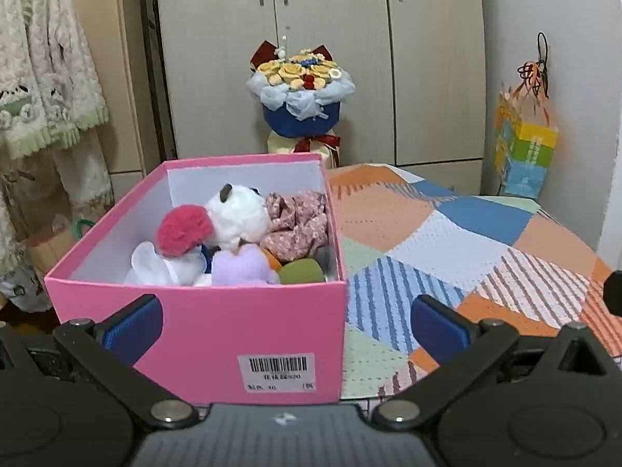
Query: Before I pick it up, is the red pompom wider than 1 inch? Write 1 for yes and 0 for no.
Result: 1
Query: How far is the red pompom from where the picture was taken, in inches? Digits only.
Result: 14.3
Query: Which is the closer of the two, the floral scrunchie or the pink box?
Result: pink box
Query: Tell me: the lilac plush at [241, 265] or the white panda plush at [237, 213], which is nearer the camera?
Result: lilac plush
